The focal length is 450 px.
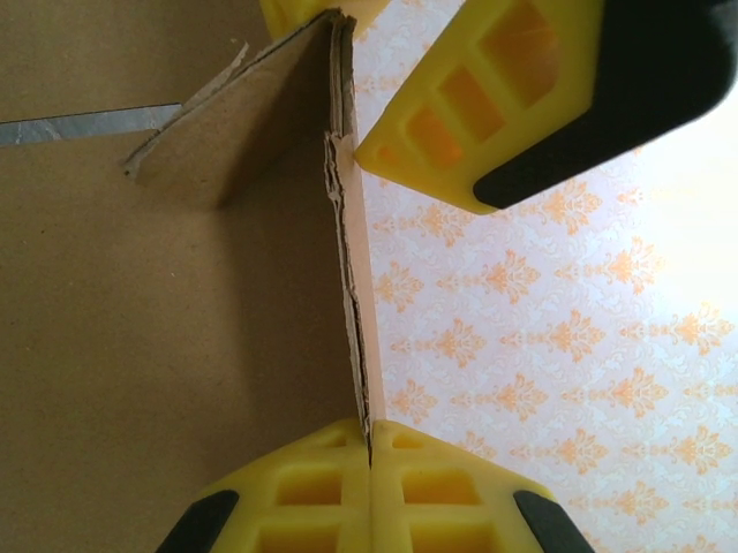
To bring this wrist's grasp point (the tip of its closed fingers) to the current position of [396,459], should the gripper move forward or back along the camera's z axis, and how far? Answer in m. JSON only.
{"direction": "back", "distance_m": 0.020}

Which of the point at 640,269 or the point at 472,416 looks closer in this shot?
the point at 640,269

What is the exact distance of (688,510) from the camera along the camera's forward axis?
0.515 meters

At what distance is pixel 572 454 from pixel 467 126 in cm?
55.6

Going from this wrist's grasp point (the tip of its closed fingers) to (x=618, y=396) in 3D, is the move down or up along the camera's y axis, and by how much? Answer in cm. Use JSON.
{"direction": "down", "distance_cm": 10.2}

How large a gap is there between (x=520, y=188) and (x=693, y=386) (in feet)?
1.767

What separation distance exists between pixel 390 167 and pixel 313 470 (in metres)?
0.055

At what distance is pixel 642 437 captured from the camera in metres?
0.502

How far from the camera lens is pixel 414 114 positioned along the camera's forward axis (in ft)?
0.237

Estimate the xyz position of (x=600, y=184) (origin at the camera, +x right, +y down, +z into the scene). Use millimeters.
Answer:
(224, -87, 444)

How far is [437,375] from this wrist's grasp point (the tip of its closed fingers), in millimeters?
445

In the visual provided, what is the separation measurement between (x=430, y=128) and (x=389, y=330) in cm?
45.6

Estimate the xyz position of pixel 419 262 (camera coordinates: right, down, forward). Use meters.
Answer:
(0.050, -0.012, 0.494)

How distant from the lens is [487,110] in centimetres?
6.2

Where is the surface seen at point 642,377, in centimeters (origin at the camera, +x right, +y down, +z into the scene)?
(29.2, 11.4, 48.5)

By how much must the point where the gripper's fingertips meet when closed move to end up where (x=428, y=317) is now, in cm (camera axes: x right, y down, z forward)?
(6.1, 1.5, 41.5)

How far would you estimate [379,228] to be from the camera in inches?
19.33

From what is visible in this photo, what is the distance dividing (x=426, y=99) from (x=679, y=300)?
49.9cm

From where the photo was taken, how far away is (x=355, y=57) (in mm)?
450

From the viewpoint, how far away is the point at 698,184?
0.429 m

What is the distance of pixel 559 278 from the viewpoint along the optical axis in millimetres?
473

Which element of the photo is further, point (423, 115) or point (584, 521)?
point (584, 521)

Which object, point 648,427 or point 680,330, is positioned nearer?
point 680,330

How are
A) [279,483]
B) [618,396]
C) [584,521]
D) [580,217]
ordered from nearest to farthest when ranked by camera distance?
[279,483] → [580,217] → [618,396] → [584,521]

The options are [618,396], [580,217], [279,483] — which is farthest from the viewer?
[618,396]

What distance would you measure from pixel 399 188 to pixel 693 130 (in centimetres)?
28.2

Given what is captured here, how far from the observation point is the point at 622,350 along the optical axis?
482mm
